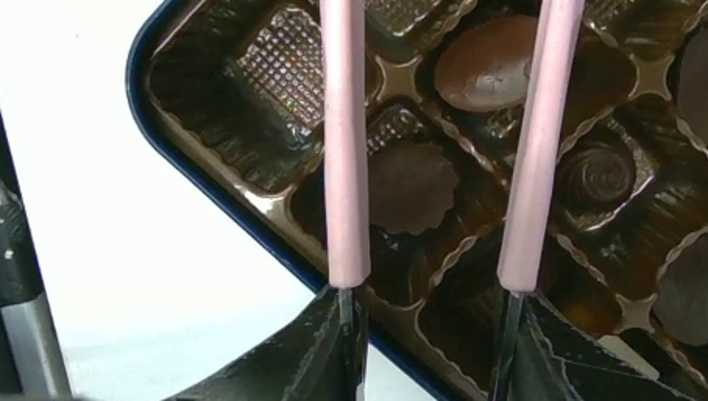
which farther the surface at 492,275 or the surface at 334,392 ... the surface at 492,275
depth reading for the surface at 22,250 ... 9 in
the surface at 279,281/the surface at 676,119 closer to camera ... the surface at 676,119
the surface at 278,305 z distance from camera ... 9 in
the surface at 13,395 distance to camera ... 9 in
Euclidean distance the surface at 492,275 to the surface at 278,305 ... 3 in
